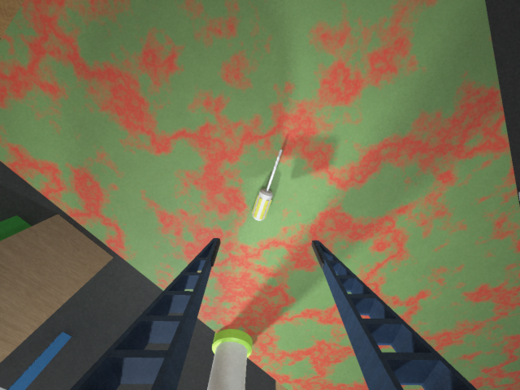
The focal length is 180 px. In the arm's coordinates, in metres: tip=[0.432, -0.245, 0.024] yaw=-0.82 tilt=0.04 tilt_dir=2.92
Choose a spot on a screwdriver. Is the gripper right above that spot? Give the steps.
Screwdriver: pixel (264, 197)
Going straight down, the gripper lands at: (265, 195)
Error right in the picture ~ -0.002 m
Error up in the picture ~ -0.004 m
Picture right, in the arm's axes = (cos(yaw), sin(yaw)) = (cos(-0.82), sin(-0.82)) = (0.682, -0.731)
Picture up, in the arm's axes = (-sin(yaw), cos(yaw)) = (0.731, 0.682)
Move = error right * picture right + error up * picture up = -0.002 * (0.682, -0.731) + (-0.004) * (0.731, 0.682) = (-0.004, -0.001) m
New position = tip + move = (0.432, -0.245) + (-0.004, -0.001) = (0.428, -0.246) m
Distance to move = sqrt((-0.004)**2 + (-0.001)**2) = 0.004 m
Lined up (within 0.02 m)? 0.004 < 0.02, so yes
